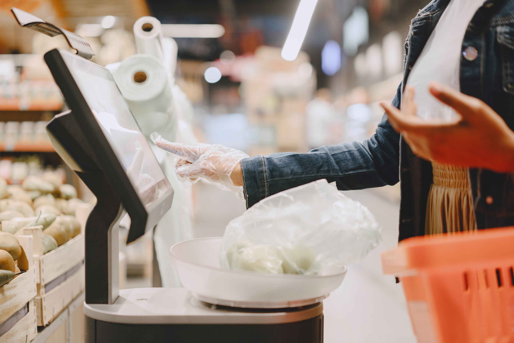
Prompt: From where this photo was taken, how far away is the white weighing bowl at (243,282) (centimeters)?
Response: approximately 84.6 cm

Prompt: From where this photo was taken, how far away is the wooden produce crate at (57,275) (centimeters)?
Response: approximately 137.8 cm

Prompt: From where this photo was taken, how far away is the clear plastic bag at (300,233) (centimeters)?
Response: approximately 88.2 cm

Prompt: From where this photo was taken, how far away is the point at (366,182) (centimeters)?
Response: approximately 124.2 cm

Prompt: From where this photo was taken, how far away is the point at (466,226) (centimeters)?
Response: approximately 102.1 cm

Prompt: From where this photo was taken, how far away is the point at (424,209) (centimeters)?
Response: approximately 113.3 cm

